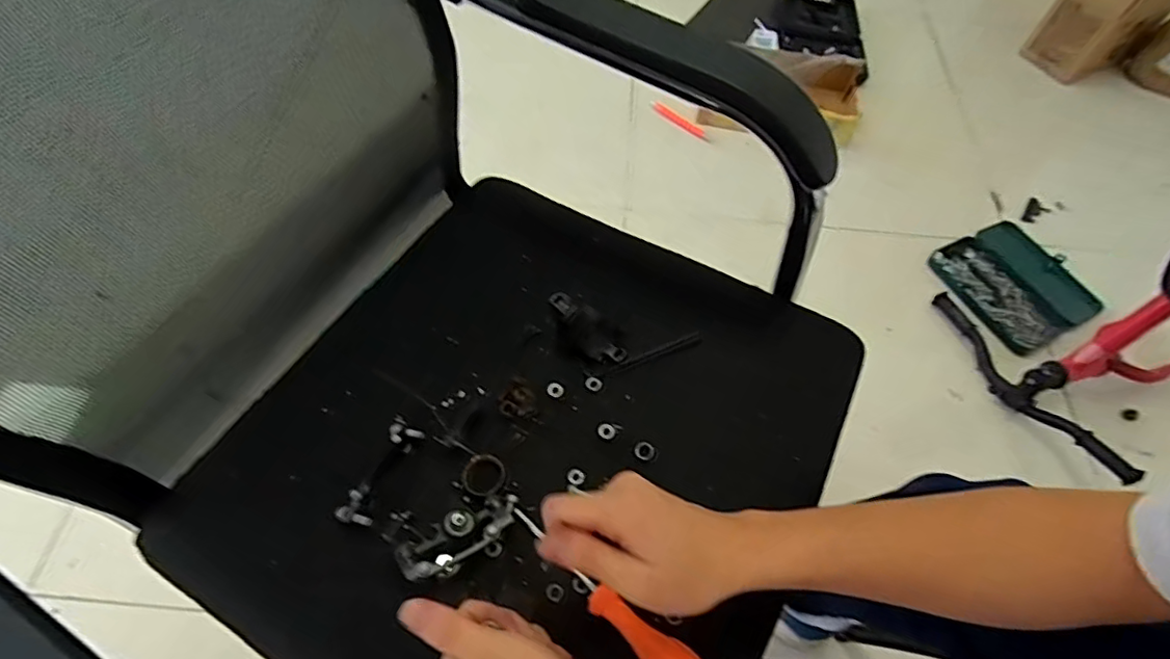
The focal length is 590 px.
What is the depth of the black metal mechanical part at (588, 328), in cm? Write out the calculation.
Opposite edges: (549, 296), (622, 362)
Actual size ≈ 8.7 cm
Apparent size = √((622 - 549)² + (362 - 296)²) = 98 px
Depth = focal length × actual size / apparent size = 590 × 8.7 / 98 = 52.4 cm
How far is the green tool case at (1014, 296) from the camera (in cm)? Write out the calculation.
Opposite edges: (961, 237), (1060, 336)
Actual size ≈ 26.8 cm
Apparent size = √((1060 - 961)² + (336 - 237)²) = 140 px
Depth = focal length × actual size / apparent size = 590 × 26.8 / 140 = 112.9 cm
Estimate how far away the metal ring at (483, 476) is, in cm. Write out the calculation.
Opposite edges: (460, 475), (507, 475)
Actual size ≈ 3.7 cm
Apparent size = 507 - 460 = 47 px
Depth = focal length × actual size / apparent size = 590 × 3.7 / 47 = 46.4 cm
